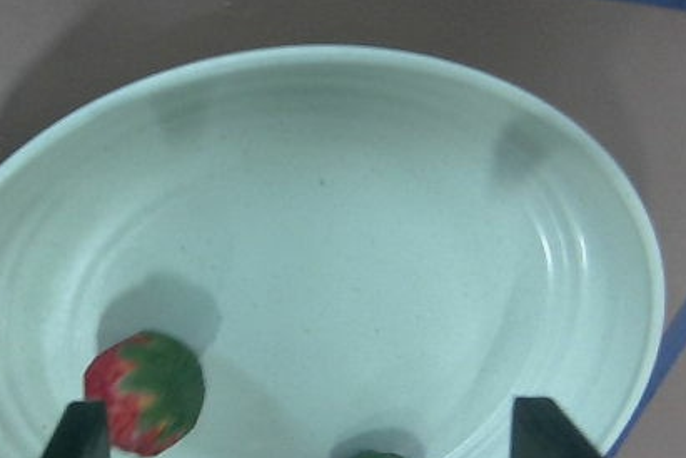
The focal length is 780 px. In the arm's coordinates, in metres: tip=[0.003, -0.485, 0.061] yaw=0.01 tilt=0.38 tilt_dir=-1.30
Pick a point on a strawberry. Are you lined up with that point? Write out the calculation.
Strawberry: at (149, 376)
Going straight down, the gripper lands at: (278, 271)
Gap right in the picture: about -0.035 m
Gap up in the picture: about -0.019 m
Picture right, in the arm's axes = (cos(yaw), sin(yaw)) = (cos(0.01), sin(0.01)) = (1.000, 0.010)
Picture up, in the arm's axes = (-sin(yaw), cos(yaw)) = (-0.010, 1.000)
Move = gap right * picture right + gap up * picture up = -0.035 * (1.000, 0.010) + (-0.019) * (-0.010, 1.000) = (-0.035, -0.019) m
Goal = tip + move = (0.003, -0.485) + (-0.035, -0.019) = (-0.032, -0.504) m
Distance to move = sqrt((-0.035)^2 + (-0.019)^2) = 0.040 m
Lined up (within 0.02 m)? 0.040 >= 0.02, so no
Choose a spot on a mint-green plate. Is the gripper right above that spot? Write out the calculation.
Mint-green plate: at (391, 248)
Going straight down, the gripper lands at: (278, 271)
Gap right in the picture: about 0.029 m
Gap up in the picture: about 0.005 m
Picture right, in the arm's axes = (cos(yaw), sin(yaw)) = (cos(0.01), sin(0.01)) = (1.000, 0.010)
Picture up, in the arm's axes = (-sin(yaw), cos(yaw)) = (-0.010, 1.000)
Move = gap right * picture right + gap up * picture up = 0.029 * (1.000, 0.010) + 0.005 * (-0.010, 1.000) = (0.029, 0.005) m
Goal = tip + move = (0.003, -0.485) + (0.029, 0.005) = (0.032, -0.480) m
Distance to move = sqrt(0.029^2 + 0.005^2) = 0.029 m
Lined up (within 0.02 m)? 0.029 >= 0.02, so no
